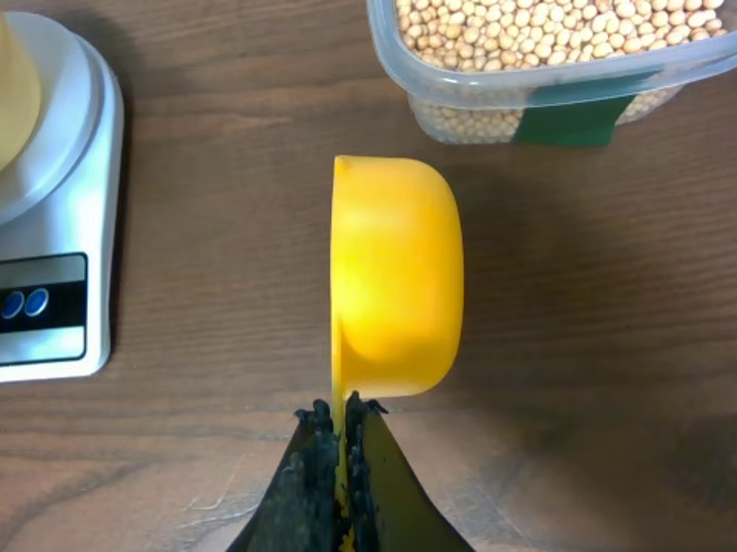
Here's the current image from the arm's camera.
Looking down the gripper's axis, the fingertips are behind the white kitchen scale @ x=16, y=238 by 17.6 centimetres.
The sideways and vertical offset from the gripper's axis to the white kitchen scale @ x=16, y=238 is 16.8 centimetres to the left and 2.2 centimetres down.
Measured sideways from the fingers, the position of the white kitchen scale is 16.8 centimetres to the left.
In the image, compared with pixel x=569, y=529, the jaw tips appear higher.
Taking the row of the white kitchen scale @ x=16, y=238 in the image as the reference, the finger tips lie below it.
